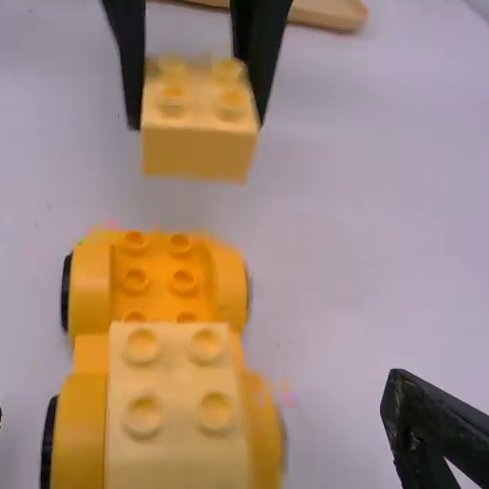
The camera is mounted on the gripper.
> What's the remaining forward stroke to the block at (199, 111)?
0.049 m
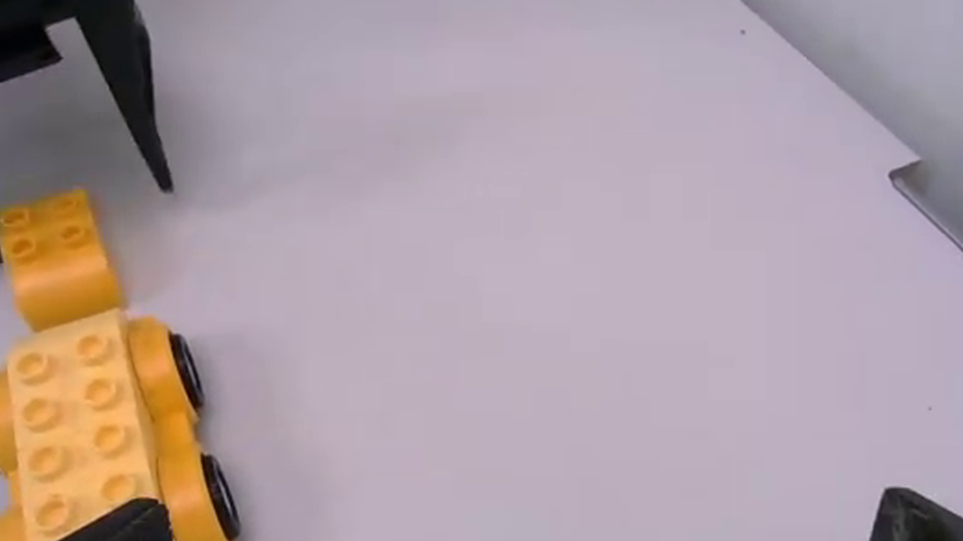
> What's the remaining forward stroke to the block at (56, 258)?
0.162 m
